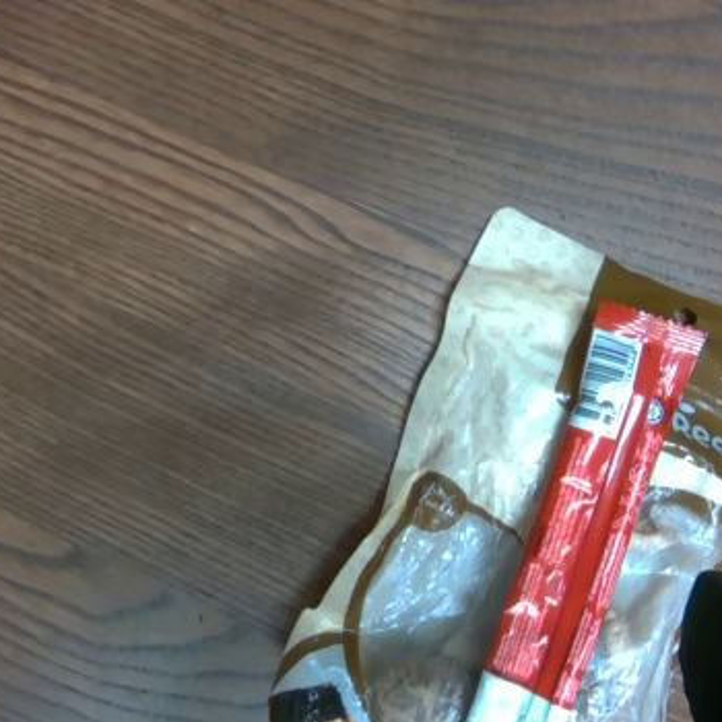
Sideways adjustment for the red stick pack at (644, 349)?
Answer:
Roughly 10 cm to the right for the red stick pack at (644, 349).
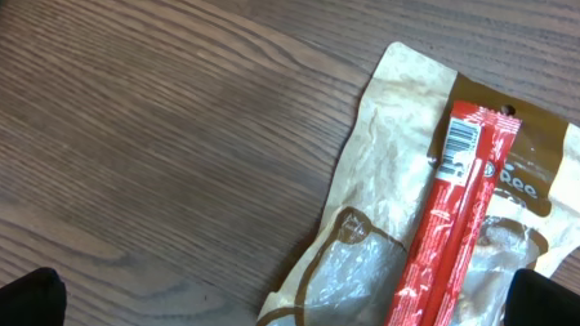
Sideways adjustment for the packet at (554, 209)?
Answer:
Roughly 15 cm to the right for the packet at (554, 209).
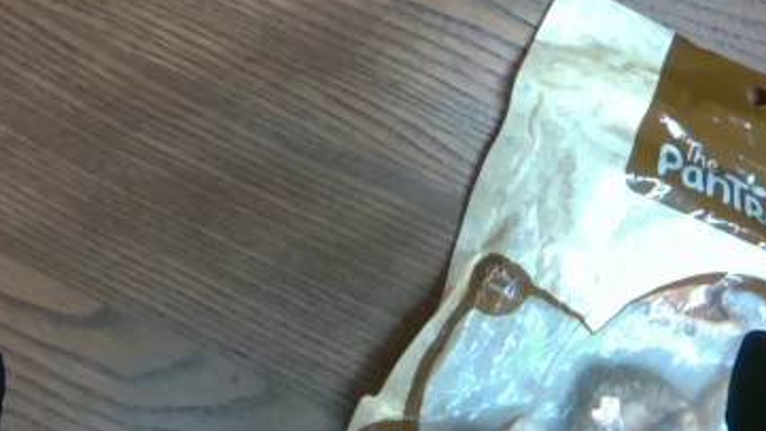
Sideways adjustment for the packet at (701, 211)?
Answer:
Roughly 11 cm to the right for the packet at (701, 211).
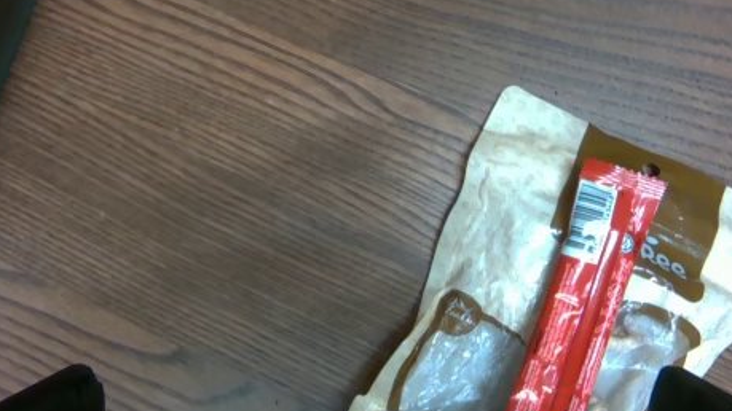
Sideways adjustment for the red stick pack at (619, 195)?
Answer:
Roughly 10 cm to the right for the red stick pack at (619, 195).
